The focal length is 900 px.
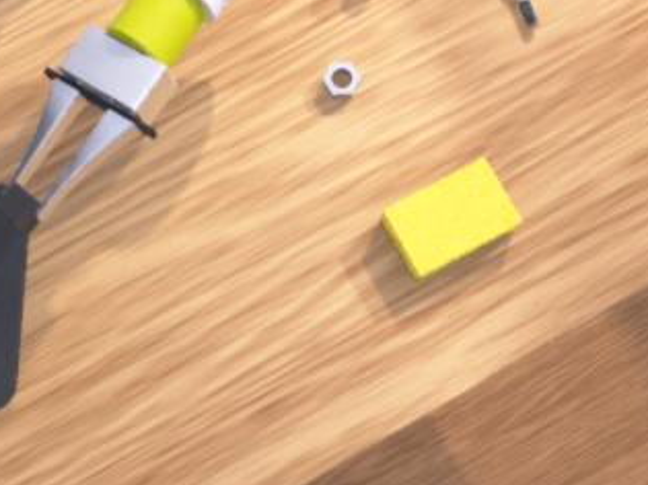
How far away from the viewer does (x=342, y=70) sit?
35.02 inches

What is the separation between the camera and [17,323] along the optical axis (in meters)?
0.843

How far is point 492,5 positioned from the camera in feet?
2.994

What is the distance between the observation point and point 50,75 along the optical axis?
73.3 cm

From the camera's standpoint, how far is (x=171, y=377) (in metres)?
0.846

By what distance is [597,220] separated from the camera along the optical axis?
0.876 metres
